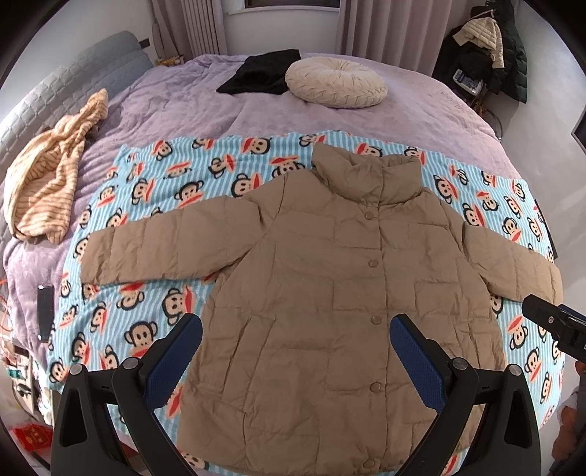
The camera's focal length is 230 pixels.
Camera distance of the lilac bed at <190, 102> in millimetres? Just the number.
723
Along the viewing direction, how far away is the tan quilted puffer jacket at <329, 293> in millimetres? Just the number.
356
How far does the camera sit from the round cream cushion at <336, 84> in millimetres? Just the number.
572
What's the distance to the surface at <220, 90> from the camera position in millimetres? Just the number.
730
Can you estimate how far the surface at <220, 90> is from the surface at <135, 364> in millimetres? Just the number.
999
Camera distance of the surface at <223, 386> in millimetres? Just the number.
279
